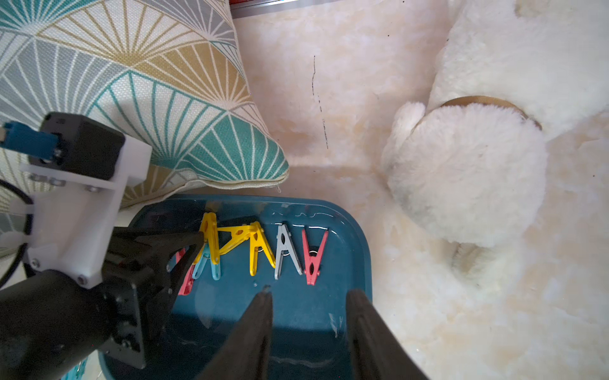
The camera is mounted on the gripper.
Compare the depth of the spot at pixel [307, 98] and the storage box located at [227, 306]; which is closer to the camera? The storage box located at [227, 306].
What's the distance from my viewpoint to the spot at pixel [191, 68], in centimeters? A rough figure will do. Approximately 18 centimeters.
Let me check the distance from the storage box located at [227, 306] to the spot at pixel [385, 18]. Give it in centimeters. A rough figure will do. Approximately 44 centimeters.
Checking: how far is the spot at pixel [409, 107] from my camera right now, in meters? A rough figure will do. Approximately 0.19 meters.
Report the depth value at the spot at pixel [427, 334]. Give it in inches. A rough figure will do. Approximately 9 inches.
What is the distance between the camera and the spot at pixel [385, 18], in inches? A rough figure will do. Approximately 13 inches.
